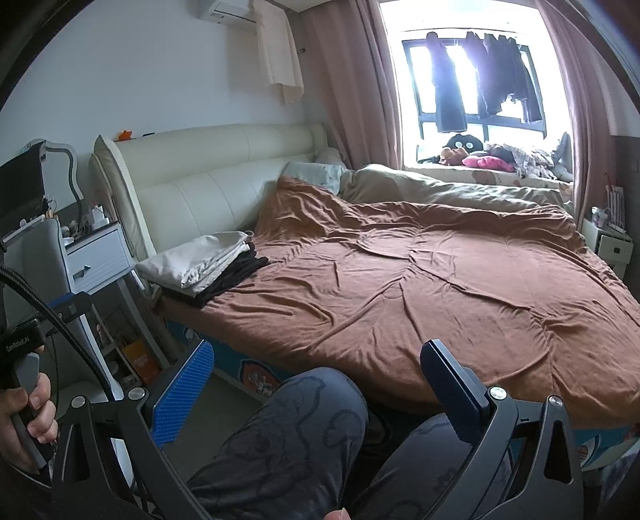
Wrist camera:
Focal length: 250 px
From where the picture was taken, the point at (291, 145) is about 152 cm away.
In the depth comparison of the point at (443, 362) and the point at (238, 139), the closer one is the point at (443, 362).
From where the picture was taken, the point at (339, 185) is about 133 cm away.
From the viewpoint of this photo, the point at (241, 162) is 123 cm away.
